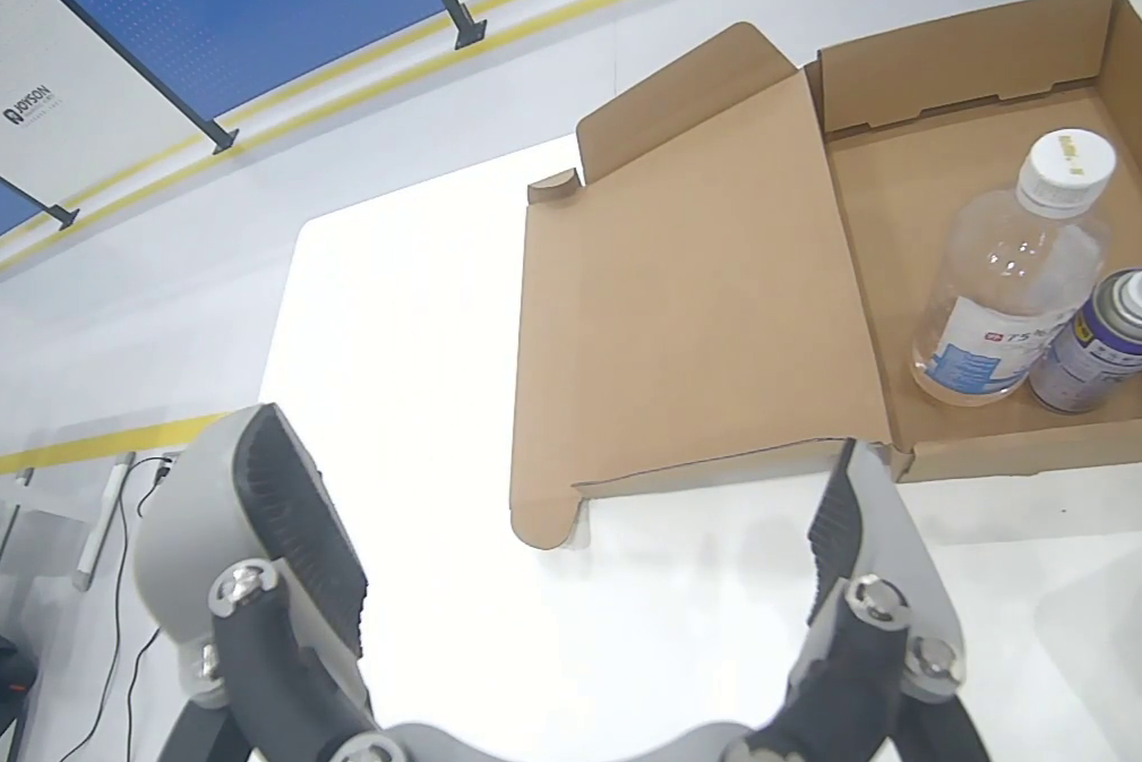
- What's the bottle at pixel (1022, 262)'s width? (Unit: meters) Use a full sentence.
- The breadth of the bottle at pixel (1022, 262) is about 0.062 m.
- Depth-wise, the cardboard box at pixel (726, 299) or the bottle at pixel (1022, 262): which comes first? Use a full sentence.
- In the depth comparison of the cardboard box at pixel (726, 299) and the bottle at pixel (1022, 262), the closer one is the bottle.
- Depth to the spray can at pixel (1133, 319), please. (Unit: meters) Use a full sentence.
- Along the camera's viewing axis, the spray can at pixel (1133, 319) is 0.237 m out.
